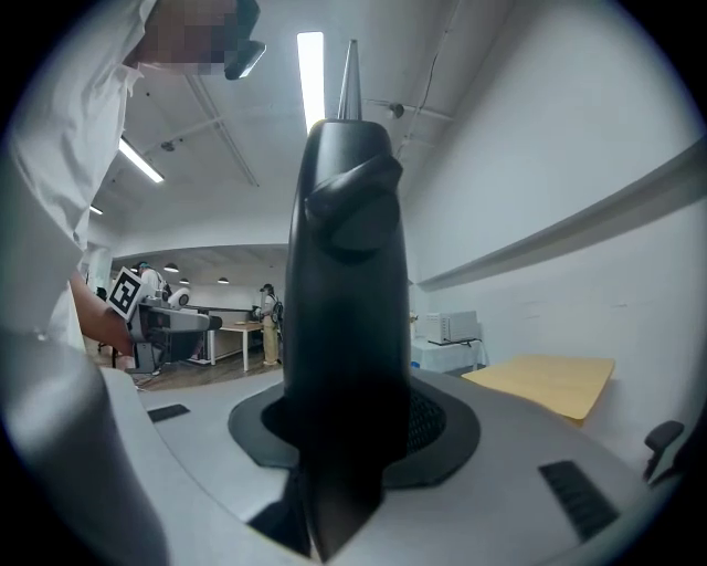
Prompt: Guess how far the surface at (473, 179) is from the lens. Round it.
Response: 1.3m

Prompt: Let me check the distance from the surface at (473, 179) to the surface at (256, 140). Round it.
Response: 2.9m

Prompt: what depth is the surface at (281, 254) at
Round it.
Response: 5.2m

Prompt: How far from the camera would you say the surface at (447, 295) is? Round it.
Response: 2.0m

Prompt: Tell me the distance from the camera to the surface at (481, 299). Round it.
Response: 1.5m

Prompt: What depth would a depth sensor at the camera report for the surface at (256, 140)? Round it.
Response: 1.8m

Prompt: Please identify which of the surface at (434, 201) and the surface at (453, 406) is nearest the camera.
Response: The surface at (453, 406)

Prompt: I want to know how far the surface at (481, 299) is from the surface at (453, 406). Round it.
Response: 1.9m

